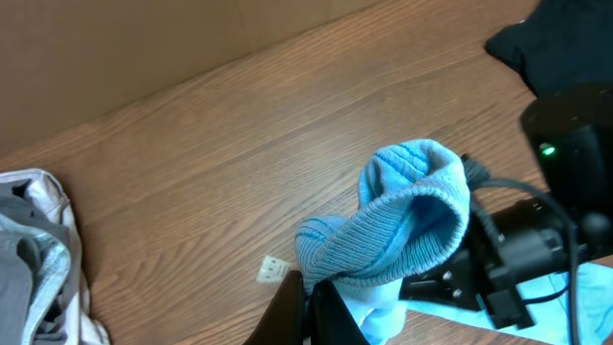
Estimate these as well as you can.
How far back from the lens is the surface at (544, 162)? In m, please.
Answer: 0.219 m
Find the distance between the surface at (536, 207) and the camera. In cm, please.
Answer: 24.2 cm
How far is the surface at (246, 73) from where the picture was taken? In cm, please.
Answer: 54.4 cm
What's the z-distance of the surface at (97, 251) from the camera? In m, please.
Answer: 0.473 m
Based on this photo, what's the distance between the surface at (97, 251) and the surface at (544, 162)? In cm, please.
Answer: 55.1 cm
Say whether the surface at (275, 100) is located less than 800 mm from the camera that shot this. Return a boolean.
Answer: true
